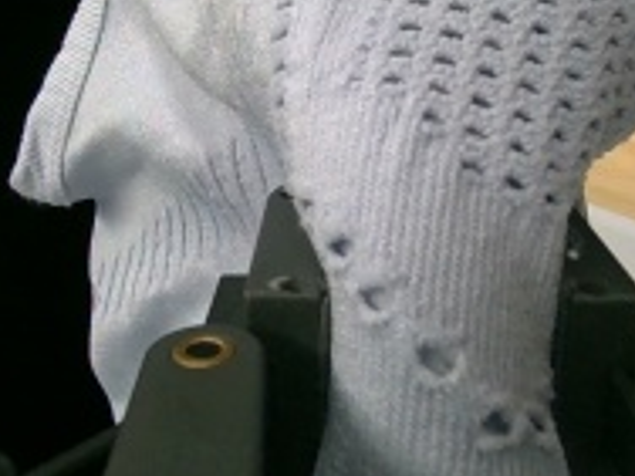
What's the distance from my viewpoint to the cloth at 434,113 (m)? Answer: 0.081 meters
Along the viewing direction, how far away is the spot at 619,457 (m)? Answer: 0.079 meters
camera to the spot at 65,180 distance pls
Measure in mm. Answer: 163 millimeters
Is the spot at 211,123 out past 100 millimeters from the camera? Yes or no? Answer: yes
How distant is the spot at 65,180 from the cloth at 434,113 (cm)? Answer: 10.7 centimeters
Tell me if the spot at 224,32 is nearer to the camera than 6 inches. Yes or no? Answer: yes
